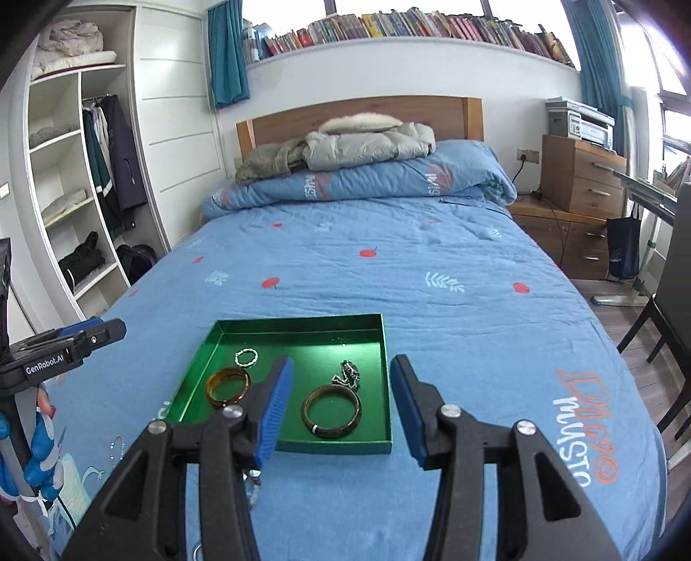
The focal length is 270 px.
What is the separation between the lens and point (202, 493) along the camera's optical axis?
0.042 metres

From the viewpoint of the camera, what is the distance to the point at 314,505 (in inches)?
8.27

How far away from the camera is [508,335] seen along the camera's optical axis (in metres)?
0.380

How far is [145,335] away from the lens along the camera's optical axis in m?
0.490

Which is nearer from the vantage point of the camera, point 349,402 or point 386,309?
point 349,402

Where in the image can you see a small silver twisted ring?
(247, 358)

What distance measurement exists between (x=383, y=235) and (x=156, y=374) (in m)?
0.679

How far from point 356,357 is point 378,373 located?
4.5cm

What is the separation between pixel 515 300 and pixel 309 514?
0.501 m

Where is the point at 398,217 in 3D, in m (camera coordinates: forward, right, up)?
(0.888, 0.199, 0.254)

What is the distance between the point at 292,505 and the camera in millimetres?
210

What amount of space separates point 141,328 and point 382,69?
1717mm

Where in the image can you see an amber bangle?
(228, 387)

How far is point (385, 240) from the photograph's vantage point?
0.740 m

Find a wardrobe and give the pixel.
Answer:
[73, 172]

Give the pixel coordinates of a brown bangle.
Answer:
[331,411]

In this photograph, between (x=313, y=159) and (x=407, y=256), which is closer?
(x=407, y=256)

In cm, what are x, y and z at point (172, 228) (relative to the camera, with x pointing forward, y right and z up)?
(131.5, -100.4, 36.6)

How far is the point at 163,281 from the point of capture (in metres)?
0.715

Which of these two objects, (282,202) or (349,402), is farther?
(282,202)

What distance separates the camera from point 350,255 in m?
0.681

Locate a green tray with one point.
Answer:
(328, 446)
